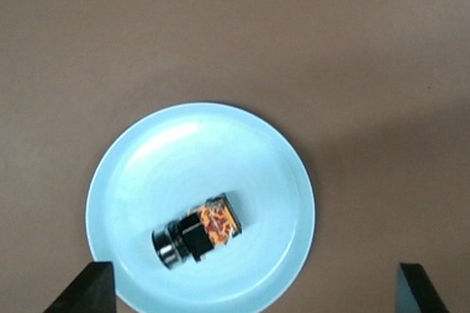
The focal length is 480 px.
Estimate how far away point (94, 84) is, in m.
0.398
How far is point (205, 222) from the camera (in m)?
0.380
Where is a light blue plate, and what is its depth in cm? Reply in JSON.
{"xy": [188, 153], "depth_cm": 39.7}
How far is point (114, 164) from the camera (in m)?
0.388
